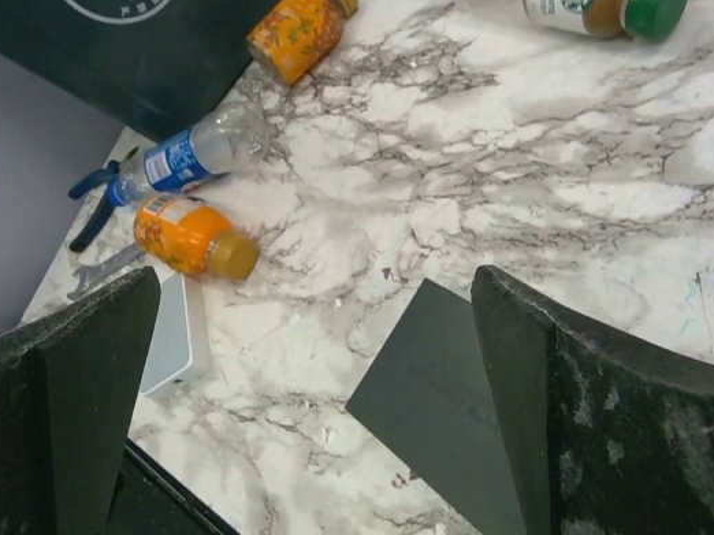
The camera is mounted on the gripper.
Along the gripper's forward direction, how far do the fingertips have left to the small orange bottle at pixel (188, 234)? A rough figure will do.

For the fingertips to be even with the small orange bottle at pixel (188, 234), the arm must advance 205 mm.

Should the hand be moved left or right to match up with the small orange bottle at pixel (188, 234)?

Relative to the gripper, the small orange bottle at pixel (188, 234) is on the left.

